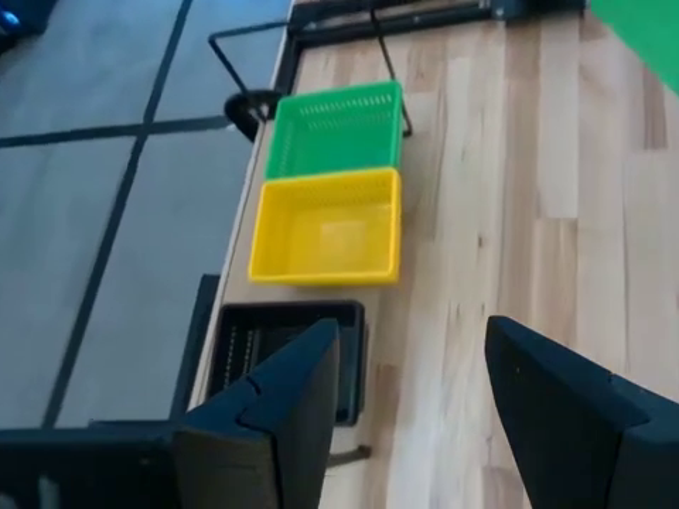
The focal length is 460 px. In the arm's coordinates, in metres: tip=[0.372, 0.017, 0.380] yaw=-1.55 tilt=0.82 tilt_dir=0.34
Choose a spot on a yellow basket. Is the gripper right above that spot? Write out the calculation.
Yellow basket: pixel (326, 242)
Spot straight below the gripper: (509, 431)
Gap right in the picture ~ -0.179 m
Gap up in the picture ~ 0.207 m
Picture right, in the arm's axes = (cos(yaw), sin(yaw)) = (cos(-1.55), sin(-1.55)) = (0.021, -1.000)
Picture up, in the arm's axes = (-sin(yaw), cos(yaw)) = (1.000, 0.021)
Move = gap right * picture right + gap up * picture up = -0.179 * (0.021, -1.000) + 0.207 * (1.000, 0.021) = (0.203, 0.183) m
Target = tip + move = (0.372, 0.017) + (0.203, 0.183) = (0.575, 0.200) m
Length of the move = sqrt(0.203**2 + 0.183**2) = 0.273 m
Lined up (within 0.02 m)? 0.273 >= 0.02, so no
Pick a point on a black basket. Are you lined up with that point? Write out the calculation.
Black basket: pixel (256, 325)
Spot straight below the gripper: (509, 431)
Gap right in the picture ~ -0.249 m
Gap up in the picture ~ 0.108 m
Picture right, in the arm's axes = (cos(yaw), sin(yaw)) = (cos(-1.55), sin(-1.55)) = (0.021, -1.000)
Picture up, in the arm's axes = (-sin(yaw), cos(yaw)) = (1.000, 0.021)
Move = gap right * picture right + gap up * picture up = -0.249 * (0.021, -1.000) + 0.108 * (1.000, 0.021) = (0.103, 0.251) m
Target = tip + move = (0.372, 0.017) + (0.103, 0.251) = (0.475, 0.268) m
Length of the move = sqrt(0.103**2 + 0.251**2) = 0.271 m
Lined up (within 0.02 m)? 0.271 >= 0.02, so no
